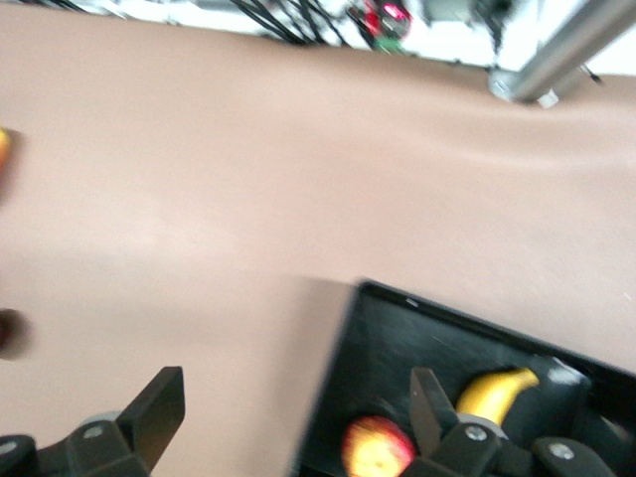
* **jaw tip to the apple at (378, 450) distance:** 10.8 inches.
* **the box at (417, 339) fingertip range:** 12.6 inches.
